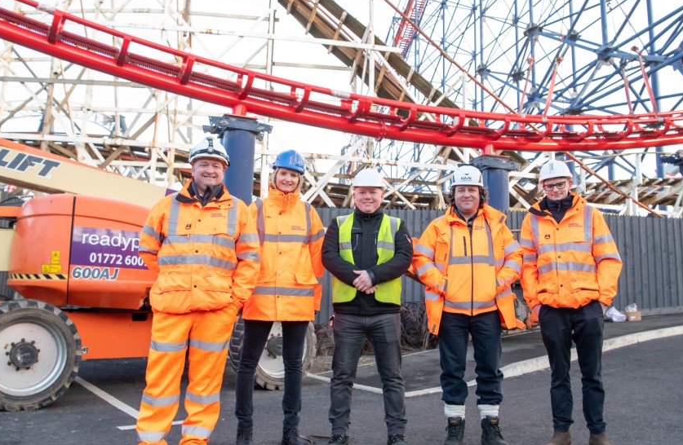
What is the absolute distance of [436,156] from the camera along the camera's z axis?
15.3 meters

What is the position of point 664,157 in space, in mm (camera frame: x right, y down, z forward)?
(10386, -2085, 17982)

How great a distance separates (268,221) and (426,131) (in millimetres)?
8730

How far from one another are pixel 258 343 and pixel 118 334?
97.5 inches

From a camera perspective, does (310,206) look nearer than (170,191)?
Yes

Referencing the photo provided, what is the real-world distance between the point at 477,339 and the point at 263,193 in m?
8.20

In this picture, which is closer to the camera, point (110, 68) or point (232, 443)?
point (232, 443)

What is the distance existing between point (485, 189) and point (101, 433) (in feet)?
11.0

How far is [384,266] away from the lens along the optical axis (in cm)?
393

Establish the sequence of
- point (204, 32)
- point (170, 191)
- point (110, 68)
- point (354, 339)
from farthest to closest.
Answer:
point (204, 32) → point (110, 68) → point (170, 191) → point (354, 339)

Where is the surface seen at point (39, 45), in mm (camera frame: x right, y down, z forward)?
(-4622, -2721, 8962)

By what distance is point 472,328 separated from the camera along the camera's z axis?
158 inches

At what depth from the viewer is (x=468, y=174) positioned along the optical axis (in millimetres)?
4228

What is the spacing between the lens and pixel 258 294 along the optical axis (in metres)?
3.94

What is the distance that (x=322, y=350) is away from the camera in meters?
8.50

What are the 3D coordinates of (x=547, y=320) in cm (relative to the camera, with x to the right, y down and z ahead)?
(143, 68, 391)

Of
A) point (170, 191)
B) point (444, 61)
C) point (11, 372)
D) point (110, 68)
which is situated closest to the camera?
point (11, 372)

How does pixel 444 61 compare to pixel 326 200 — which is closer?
pixel 326 200

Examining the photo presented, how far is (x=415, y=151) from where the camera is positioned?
1299 inches

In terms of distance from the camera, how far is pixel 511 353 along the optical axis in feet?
24.6

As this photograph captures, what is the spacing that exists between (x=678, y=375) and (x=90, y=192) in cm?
662

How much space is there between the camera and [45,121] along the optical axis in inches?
476

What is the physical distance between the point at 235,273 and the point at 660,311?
11.9 m
